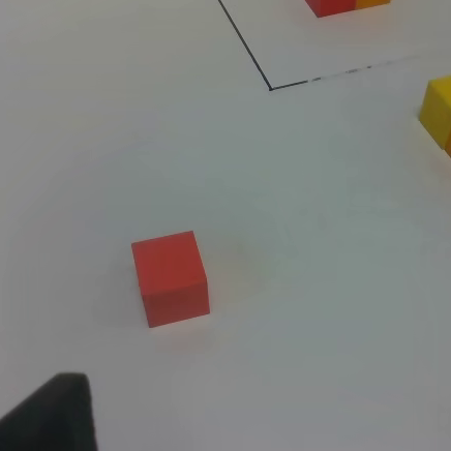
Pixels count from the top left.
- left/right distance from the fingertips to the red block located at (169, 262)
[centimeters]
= left: 7
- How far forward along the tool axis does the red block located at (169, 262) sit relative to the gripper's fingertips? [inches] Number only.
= 10
